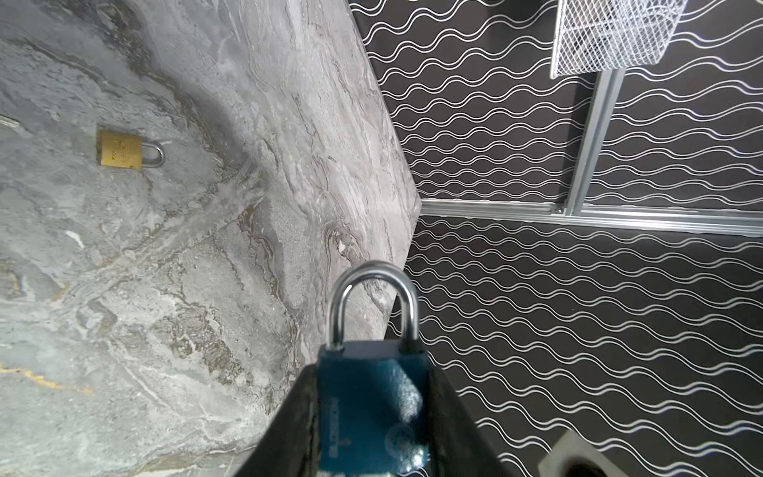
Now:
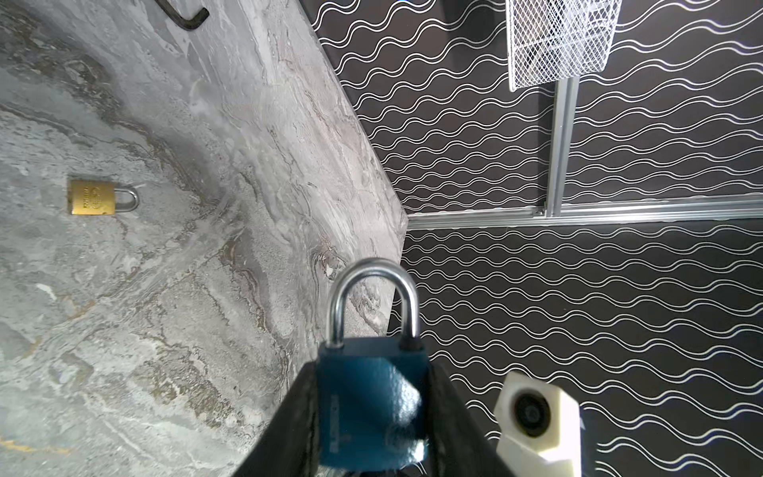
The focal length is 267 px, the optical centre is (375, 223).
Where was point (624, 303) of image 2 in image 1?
[635, 311]
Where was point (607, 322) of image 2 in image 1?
[615, 327]
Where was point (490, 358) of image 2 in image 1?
[491, 349]
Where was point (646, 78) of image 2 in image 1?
[698, 77]
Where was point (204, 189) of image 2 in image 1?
[227, 152]
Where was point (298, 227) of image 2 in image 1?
[315, 200]
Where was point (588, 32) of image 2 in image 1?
[642, 20]
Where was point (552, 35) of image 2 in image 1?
[607, 19]
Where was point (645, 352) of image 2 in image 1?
[651, 361]
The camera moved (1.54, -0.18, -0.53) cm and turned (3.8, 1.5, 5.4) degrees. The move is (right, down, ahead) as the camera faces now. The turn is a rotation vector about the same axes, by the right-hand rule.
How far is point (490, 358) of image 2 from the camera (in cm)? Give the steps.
In image 1: (491, 349)
Lens distortion: small, but non-square pixels can throw off triangulation
Depth by eye ≈ 59.8 cm
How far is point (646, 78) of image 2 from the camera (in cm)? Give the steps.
In image 1: (698, 77)
Lens distortion: small, but non-square pixels can throw off triangulation
Depth by eye ≈ 44.3 cm
